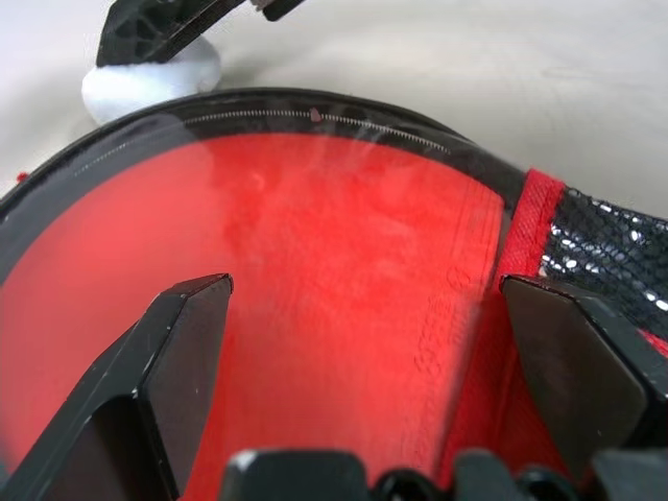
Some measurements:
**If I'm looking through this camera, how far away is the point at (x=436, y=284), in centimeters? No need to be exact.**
I'd say 11 centimeters.

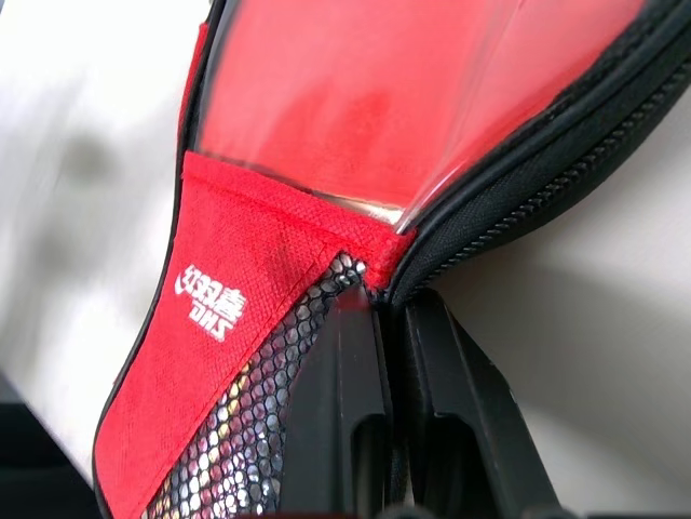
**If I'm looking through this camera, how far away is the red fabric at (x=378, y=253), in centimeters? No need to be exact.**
I'd say 8 centimeters.

